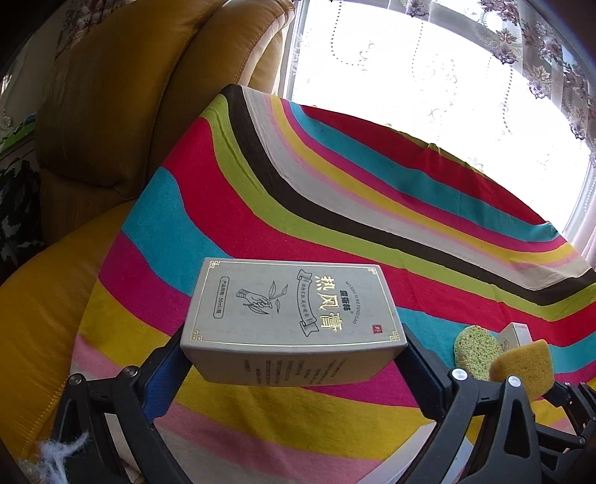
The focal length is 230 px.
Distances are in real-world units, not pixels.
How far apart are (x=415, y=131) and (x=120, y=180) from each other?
61.7 cm

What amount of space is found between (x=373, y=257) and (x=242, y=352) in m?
0.231

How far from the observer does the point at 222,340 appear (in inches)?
3.19

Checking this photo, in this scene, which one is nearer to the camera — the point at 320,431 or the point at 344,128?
the point at 320,431

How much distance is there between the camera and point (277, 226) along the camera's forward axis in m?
0.284

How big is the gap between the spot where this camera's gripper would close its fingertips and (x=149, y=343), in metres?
0.117

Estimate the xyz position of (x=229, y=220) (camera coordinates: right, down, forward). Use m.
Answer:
(-0.071, -0.041, 0.244)

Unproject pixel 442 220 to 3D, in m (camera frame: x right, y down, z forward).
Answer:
(0.322, -0.081, 0.420)

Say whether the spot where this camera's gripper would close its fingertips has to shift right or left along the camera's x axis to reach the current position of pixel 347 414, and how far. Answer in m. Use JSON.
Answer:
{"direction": "right", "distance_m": 0.038}

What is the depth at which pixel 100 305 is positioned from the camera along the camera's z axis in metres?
0.127

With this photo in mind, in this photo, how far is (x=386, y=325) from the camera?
0.302 feet

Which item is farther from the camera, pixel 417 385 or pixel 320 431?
pixel 320 431

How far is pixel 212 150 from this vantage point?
214mm

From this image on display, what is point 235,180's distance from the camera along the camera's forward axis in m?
0.255

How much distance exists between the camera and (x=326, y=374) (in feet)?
0.319

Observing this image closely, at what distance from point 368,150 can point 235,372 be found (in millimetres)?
490

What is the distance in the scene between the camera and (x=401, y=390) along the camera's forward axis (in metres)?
0.147

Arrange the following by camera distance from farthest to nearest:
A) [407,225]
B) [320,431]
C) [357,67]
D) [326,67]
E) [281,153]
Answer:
[326,67] > [357,67] > [407,225] > [281,153] > [320,431]

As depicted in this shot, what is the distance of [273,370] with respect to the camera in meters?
0.091

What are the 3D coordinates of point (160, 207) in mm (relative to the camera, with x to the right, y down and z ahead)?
(-113, -42, 167)

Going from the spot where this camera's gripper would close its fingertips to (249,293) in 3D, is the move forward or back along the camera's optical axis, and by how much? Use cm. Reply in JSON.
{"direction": "back", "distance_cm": 3.3}

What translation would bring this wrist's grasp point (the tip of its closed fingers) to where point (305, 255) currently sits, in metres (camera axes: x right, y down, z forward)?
(0.013, -0.037, 0.127)

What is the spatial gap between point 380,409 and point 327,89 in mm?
646

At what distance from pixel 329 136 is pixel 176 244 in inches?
15.54

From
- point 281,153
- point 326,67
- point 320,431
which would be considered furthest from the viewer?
point 326,67

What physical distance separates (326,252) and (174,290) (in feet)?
0.555
